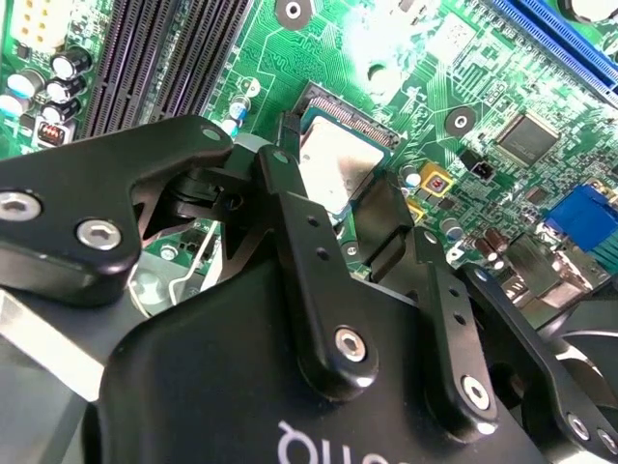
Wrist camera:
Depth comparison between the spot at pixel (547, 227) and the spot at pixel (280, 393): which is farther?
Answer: the spot at pixel (547, 227)
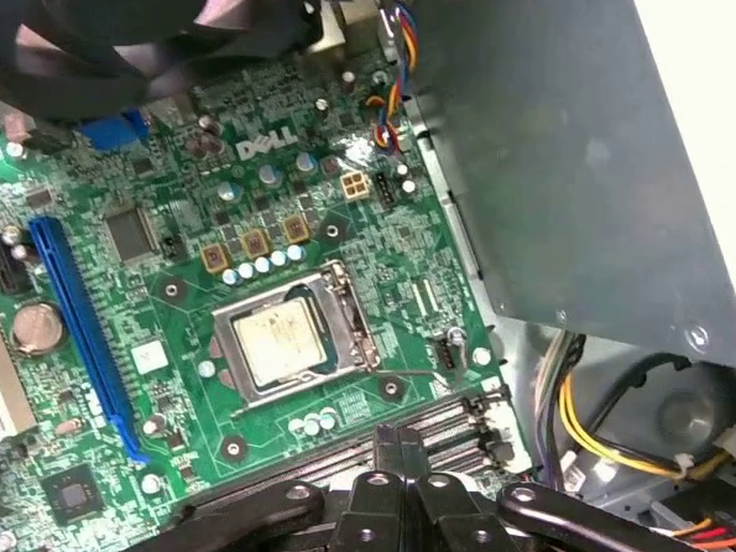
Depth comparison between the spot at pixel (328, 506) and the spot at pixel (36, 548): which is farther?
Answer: the spot at pixel (36, 548)
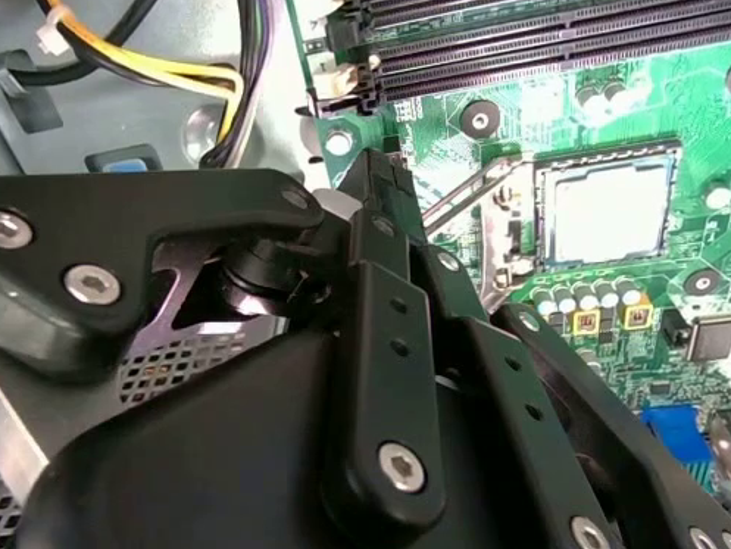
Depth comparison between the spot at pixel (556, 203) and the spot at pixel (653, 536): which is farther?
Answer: the spot at pixel (556, 203)
